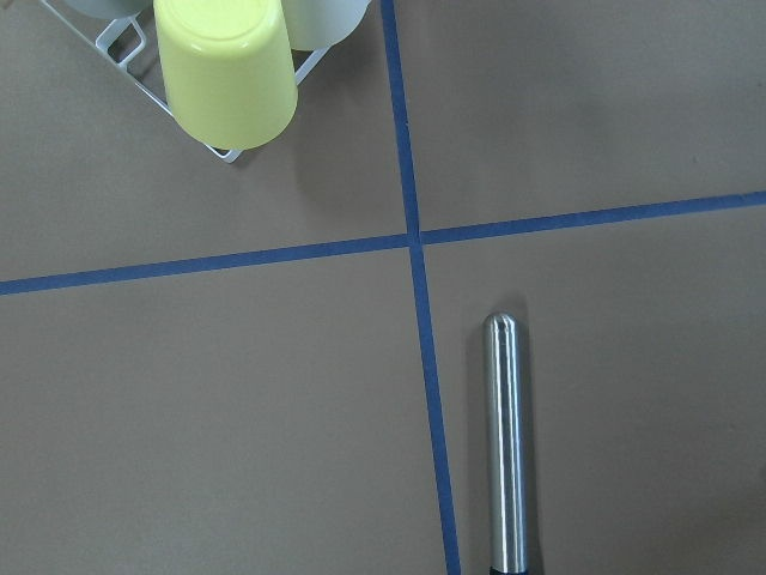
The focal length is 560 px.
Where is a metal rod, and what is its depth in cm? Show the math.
Location: (500, 332)
Endpoints: (489, 443), (522, 442)
Size in the image = √((522 - 489)² + (443 - 442)²) = 33 px
Actual size ≈ 2.3 cm
Distance = focal length × actual size / size in the image = 560 × 2.3 / 33 = 39.0 cm
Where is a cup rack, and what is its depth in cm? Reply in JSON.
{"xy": [104, 38], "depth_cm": 40.7}
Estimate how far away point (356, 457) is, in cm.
40.1
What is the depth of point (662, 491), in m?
0.391
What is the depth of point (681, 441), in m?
0.392
